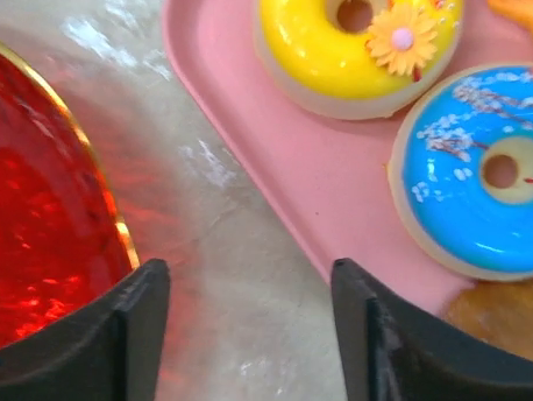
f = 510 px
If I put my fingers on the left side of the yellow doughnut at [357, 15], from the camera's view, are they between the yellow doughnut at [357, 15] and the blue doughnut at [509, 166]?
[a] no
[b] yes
a
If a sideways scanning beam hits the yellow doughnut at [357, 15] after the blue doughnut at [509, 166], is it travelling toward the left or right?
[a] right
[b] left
b
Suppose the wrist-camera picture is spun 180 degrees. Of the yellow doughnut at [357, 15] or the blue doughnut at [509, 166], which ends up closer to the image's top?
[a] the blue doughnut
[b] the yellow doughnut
a
